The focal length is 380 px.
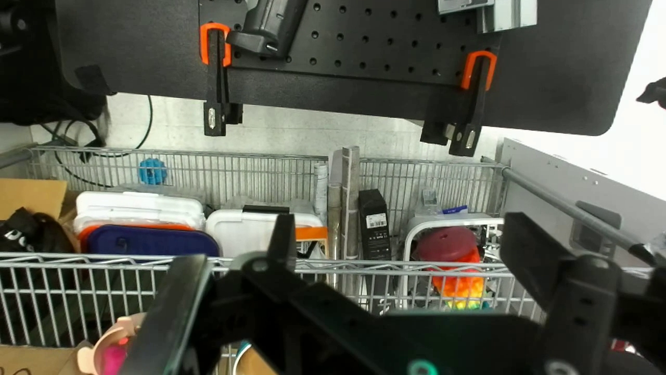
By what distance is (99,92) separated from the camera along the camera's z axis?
15.90 inches

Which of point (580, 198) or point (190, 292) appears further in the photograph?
point (580, 198)

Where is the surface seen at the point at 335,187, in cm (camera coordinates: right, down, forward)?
(0.9, 0.0, 107.9)

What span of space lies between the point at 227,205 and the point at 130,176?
0.371m

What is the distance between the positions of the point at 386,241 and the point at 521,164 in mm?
433

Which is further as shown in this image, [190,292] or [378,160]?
[378,160]

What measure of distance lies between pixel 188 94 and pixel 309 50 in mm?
138

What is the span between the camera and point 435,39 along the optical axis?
388 millimetres

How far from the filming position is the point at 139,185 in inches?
42.91

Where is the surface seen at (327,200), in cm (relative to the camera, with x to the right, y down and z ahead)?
(-1.3, 3.8, 109.1)

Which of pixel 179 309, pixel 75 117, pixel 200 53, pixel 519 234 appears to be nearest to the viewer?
pixel 179 309

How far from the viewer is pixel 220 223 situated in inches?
36.77

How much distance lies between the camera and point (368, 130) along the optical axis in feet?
3.931

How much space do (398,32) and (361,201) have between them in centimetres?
69.2

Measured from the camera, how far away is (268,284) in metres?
0.105

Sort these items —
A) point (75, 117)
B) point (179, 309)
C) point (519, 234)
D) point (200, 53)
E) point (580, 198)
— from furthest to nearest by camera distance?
point (75, 117) → point (580, 198) → point (200, 53) → point (519, 234) → point (179, 309)

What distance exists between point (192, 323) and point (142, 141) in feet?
4.052

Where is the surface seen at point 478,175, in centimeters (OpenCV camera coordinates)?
(45.4, -3.8, 118.4)

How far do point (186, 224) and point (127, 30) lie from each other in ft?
2.004

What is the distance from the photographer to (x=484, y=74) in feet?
1.272

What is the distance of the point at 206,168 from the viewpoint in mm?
1143

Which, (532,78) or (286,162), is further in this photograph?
(286,162)

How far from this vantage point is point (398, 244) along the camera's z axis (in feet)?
3.671
